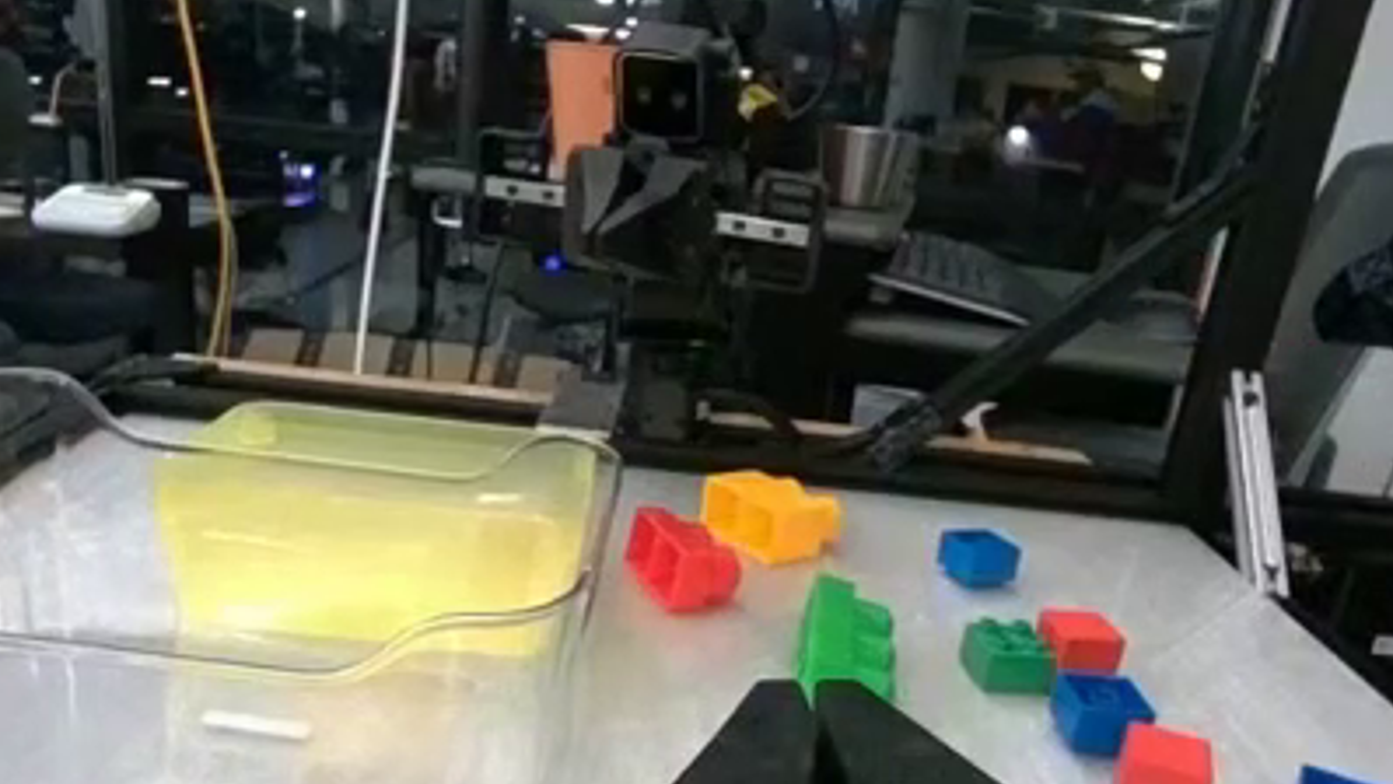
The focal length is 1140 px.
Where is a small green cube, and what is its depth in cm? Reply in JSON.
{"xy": [1002, 652], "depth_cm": 50.5}
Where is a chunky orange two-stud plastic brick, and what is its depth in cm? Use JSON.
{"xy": [778, 523], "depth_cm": 61.4}
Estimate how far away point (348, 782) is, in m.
0.329
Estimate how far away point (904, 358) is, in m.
1.083
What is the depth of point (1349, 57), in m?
0.692
